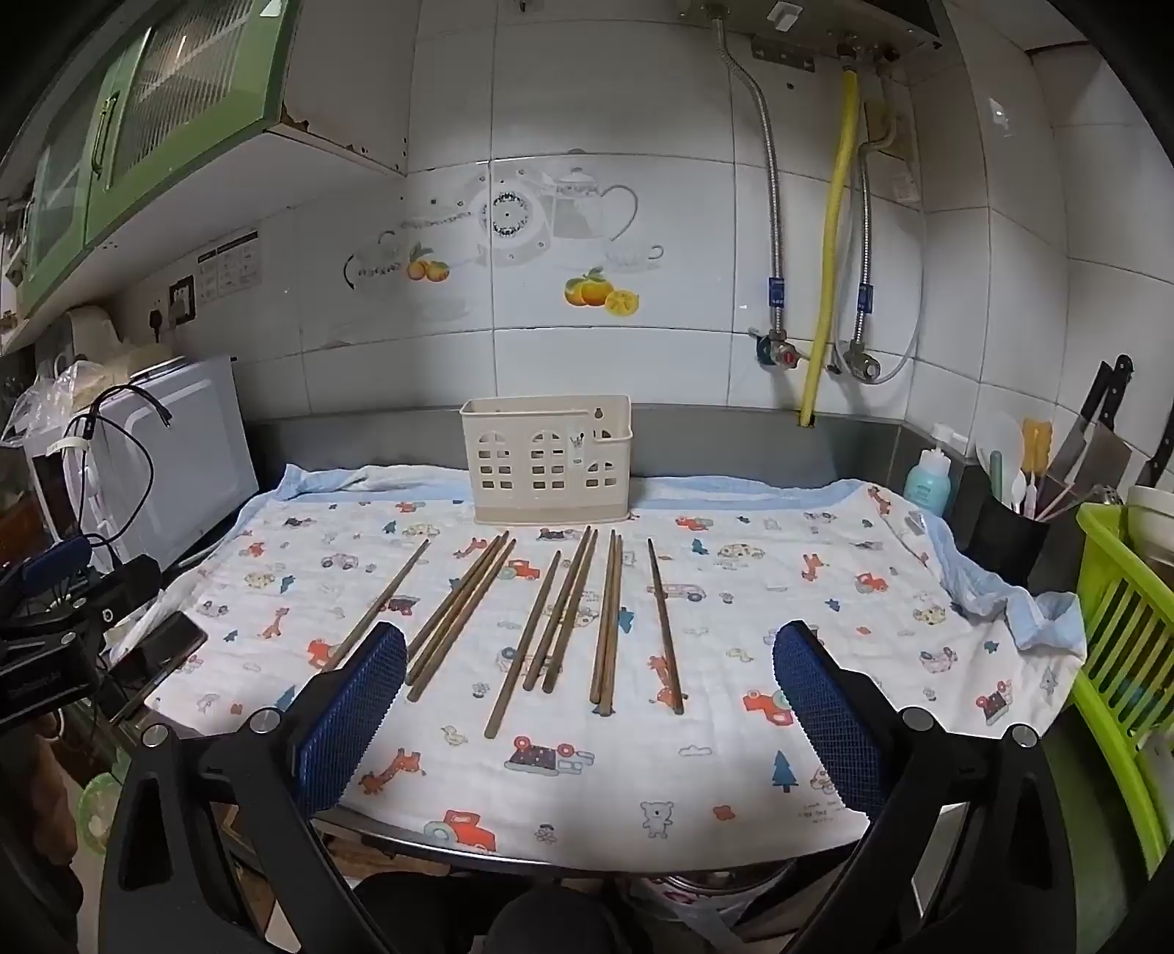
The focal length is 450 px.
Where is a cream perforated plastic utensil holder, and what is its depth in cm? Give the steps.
Position in the image: (544, 459)
Edges: (469, 462), (629, 458)
Size in the image = √((629 − 469)² + (462 − 458)²) = 160 px
Physical size ≈ 18.7 cm
Distance = focal length × physical size ÷ size in the image = 450 × 18.7 ÷ 160 = 52.6 cm
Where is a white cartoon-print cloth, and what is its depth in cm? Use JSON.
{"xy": [723, 783], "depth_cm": 24.1}
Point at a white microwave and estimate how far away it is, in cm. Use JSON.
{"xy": [205, 478], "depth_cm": 49.1}
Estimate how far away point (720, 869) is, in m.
0.19
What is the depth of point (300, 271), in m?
0.54
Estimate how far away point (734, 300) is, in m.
0.56
